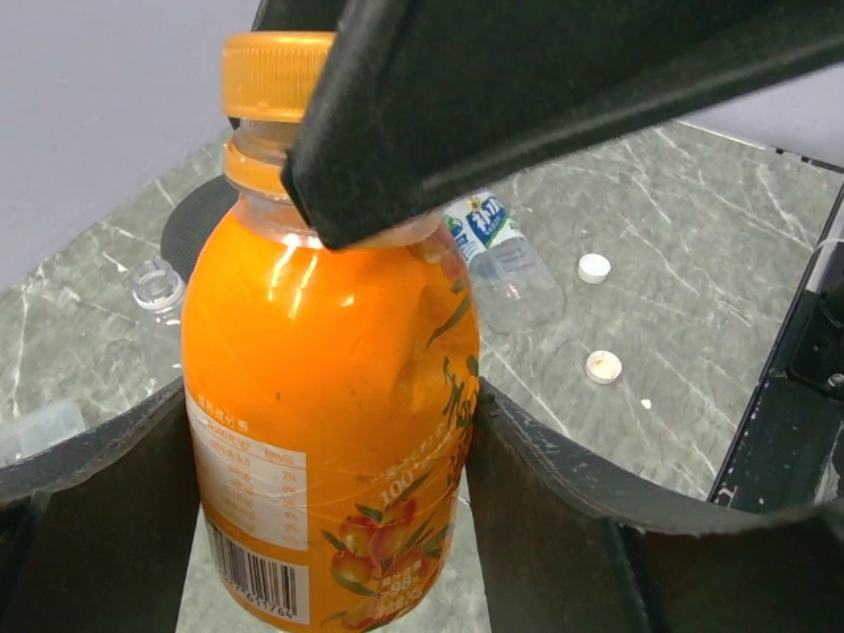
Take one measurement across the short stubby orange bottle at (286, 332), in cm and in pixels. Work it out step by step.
Real size ≈ 5.6 cm
Endpoints: (183, 332), (476, 332)
Size in pixels = 476 - 183 = 293 px
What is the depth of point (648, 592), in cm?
5.5
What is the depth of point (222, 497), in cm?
11.4
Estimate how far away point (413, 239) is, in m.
0.098
